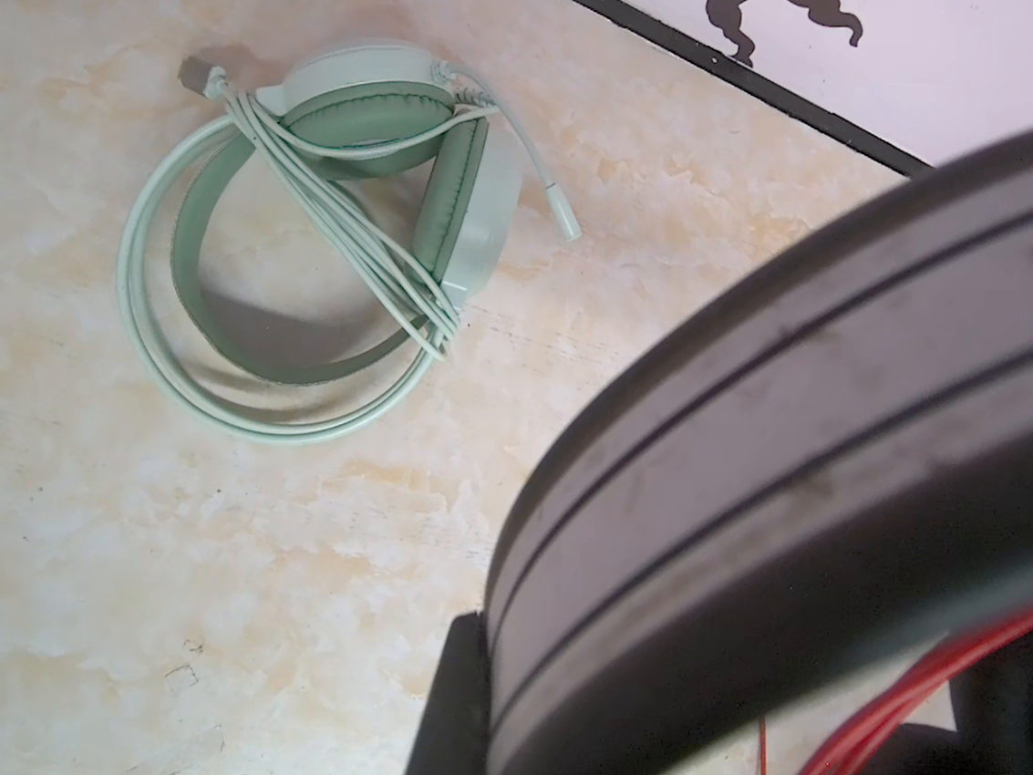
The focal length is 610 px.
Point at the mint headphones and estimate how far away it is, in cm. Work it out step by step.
Location: (370, 109)
Endpoints: (217, 119), (438, 358)
Apparent size = sqrt((438 - 217)^2 + (358 - 119)^2) = 326 px
Physical size: about 16.7 cm
Distance from the camera = focal length * physical size / apparent size = 610 * 16.7 / 326 = 31.2 cm
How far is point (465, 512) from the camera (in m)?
0.387
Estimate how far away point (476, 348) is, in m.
0.408
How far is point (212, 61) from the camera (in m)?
0.377
